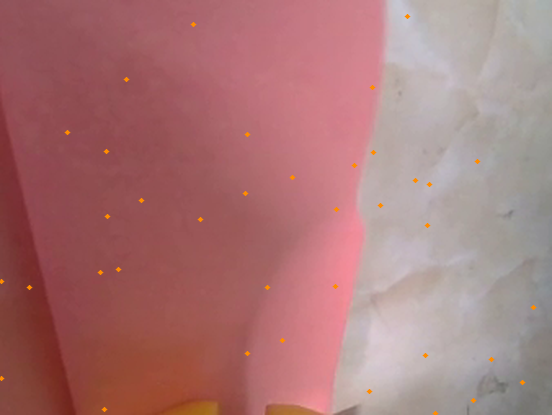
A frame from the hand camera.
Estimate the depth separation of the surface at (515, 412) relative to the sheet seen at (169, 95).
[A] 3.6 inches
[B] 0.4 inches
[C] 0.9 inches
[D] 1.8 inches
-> A
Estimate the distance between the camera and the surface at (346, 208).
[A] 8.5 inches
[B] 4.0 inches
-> B
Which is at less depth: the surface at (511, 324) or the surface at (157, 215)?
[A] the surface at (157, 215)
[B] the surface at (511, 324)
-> A
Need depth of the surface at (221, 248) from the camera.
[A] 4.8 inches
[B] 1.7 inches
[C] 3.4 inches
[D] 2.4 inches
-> C
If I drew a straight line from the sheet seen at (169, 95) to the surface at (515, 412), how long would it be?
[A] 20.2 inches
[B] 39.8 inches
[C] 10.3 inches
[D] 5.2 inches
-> D
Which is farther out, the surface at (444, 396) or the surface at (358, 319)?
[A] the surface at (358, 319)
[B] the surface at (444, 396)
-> B
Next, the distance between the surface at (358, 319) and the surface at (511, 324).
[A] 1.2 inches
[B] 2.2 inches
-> B
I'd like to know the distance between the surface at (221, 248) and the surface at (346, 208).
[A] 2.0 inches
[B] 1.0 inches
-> B
